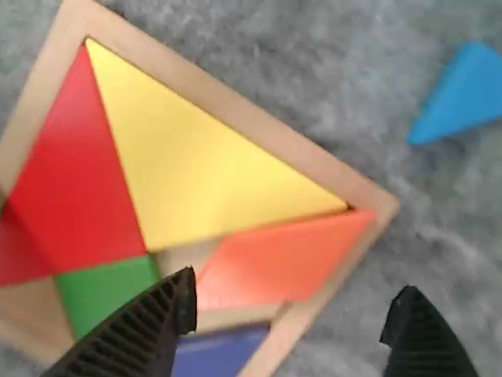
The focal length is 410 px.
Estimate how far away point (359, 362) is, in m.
0.17
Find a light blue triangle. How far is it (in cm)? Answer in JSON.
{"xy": [466, 91], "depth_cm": 13.1}
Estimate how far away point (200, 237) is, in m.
0.15
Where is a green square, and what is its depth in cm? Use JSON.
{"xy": [103, 286], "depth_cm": 15.7}
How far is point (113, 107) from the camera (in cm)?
13.8
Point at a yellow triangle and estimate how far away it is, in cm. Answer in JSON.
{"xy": [203, 163], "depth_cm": 14.2}
